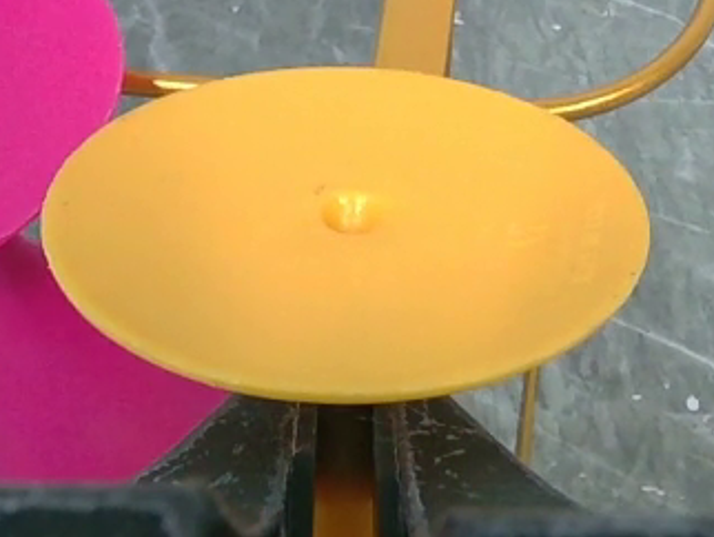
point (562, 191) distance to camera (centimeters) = 11
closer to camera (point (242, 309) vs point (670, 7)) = point (242, 309)
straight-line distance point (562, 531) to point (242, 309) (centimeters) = 6
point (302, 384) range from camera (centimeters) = 9
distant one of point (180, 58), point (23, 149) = point (180, 58)
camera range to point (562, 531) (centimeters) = 4
